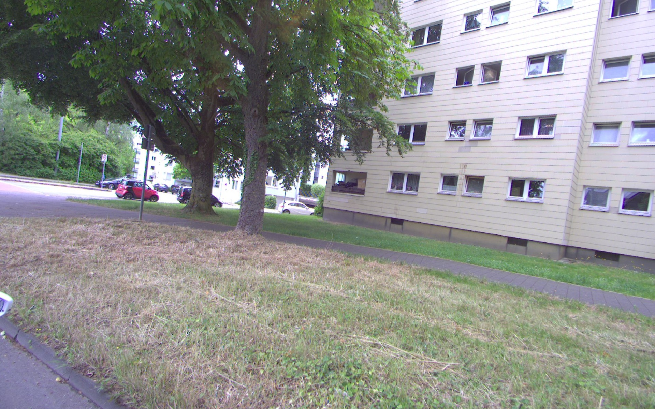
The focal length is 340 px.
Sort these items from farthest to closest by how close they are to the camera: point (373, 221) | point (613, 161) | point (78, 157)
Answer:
point (78, 157) > point (373, 221) > point (613, 161)

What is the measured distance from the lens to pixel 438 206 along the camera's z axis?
17.3m

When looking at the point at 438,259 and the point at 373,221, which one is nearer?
the point at 438,259

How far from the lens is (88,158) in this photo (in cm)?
3880

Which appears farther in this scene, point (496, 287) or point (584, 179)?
point (584, 179)

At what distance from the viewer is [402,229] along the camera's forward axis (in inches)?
734

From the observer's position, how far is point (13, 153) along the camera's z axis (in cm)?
3245

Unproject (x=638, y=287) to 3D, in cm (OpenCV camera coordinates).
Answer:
(796, 183, 867)

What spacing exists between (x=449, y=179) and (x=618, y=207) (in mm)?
6905

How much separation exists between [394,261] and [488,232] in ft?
29.4

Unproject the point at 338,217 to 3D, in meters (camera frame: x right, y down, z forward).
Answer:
(0.61, 0.28, 21.81)

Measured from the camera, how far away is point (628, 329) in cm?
468

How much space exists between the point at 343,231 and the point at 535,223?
8.29 m

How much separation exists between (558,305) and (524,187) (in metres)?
14.6

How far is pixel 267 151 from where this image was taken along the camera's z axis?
7.90m

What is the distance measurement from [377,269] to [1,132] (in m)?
42.1

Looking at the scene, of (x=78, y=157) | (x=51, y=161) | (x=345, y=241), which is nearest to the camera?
(x=345, y=241)

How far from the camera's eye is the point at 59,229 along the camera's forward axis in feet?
22.6

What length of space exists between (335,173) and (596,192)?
1379 centimetres

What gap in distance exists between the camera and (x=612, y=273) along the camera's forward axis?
459 inches

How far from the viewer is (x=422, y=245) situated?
1391cm

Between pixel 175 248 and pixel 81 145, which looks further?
pixel 81 145

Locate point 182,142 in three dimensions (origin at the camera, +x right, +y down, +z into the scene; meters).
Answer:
(-8.37, -3.93, 19.22)
